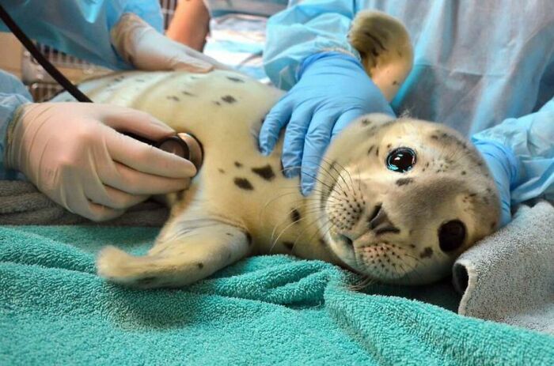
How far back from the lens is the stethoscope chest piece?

78.7 cm

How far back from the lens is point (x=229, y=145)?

79.9 cm

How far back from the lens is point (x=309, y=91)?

86.4 cm

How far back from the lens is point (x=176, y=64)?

97.5 cm

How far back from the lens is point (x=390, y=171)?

69.3 cm

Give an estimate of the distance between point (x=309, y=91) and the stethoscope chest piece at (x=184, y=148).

15.5 cm

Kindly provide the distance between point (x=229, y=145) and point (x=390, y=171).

17.6 cm

